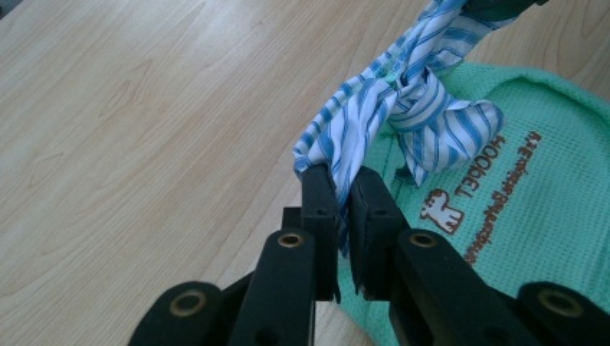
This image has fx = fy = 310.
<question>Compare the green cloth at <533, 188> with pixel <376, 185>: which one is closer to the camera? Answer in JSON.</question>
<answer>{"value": "pixel <376, 185>"}</answer>
